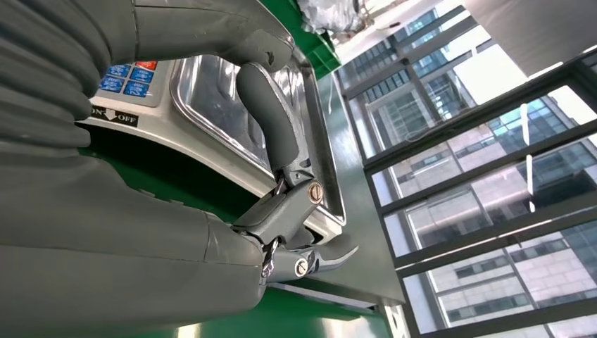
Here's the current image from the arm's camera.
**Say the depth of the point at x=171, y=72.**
~21.3 centimeters

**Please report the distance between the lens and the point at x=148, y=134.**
~19.8 centimeters

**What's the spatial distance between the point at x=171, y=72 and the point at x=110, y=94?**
~4.3 centimeters

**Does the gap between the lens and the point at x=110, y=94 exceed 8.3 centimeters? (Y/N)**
Y

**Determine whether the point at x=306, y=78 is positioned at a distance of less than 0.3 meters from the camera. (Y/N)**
N

